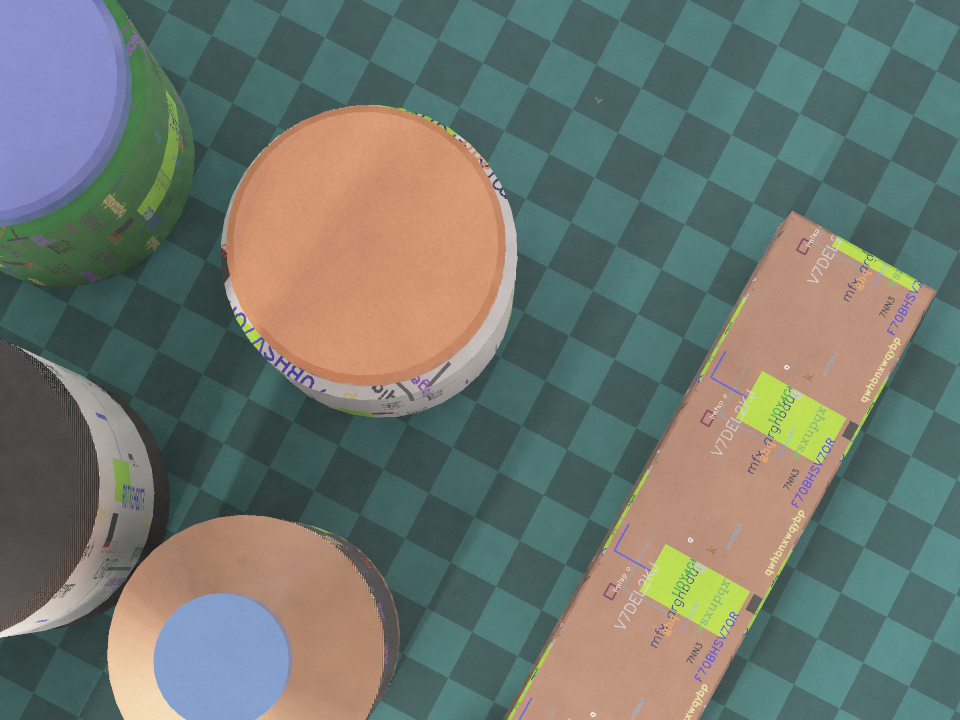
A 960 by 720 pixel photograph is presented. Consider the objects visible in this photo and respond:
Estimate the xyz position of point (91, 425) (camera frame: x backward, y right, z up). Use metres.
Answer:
(-0.682, -0.094, -0.016)

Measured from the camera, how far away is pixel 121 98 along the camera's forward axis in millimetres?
692

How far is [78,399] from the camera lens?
2.245 feet

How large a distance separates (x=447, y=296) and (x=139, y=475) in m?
0.104

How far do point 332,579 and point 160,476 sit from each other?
0.476ft

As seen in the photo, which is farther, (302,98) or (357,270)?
(302,98)

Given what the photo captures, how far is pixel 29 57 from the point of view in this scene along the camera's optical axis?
69.2cm

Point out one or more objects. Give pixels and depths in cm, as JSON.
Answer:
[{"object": "bottle", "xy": [253, 626], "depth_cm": 62.2}]

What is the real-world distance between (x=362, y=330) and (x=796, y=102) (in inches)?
7.30

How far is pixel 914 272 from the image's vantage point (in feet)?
2.719

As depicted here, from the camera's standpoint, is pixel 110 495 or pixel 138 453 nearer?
pixel 110 495

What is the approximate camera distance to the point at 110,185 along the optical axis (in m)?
0.709

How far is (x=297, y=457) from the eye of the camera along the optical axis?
825mm

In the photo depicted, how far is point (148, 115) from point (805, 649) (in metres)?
0.255

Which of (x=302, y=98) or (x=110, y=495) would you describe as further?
(x=302, y=98)

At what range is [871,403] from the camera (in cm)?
78.8

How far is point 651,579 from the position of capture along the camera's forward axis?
78.5 cm

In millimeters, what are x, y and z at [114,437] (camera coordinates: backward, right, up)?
(-720, -94, -20)
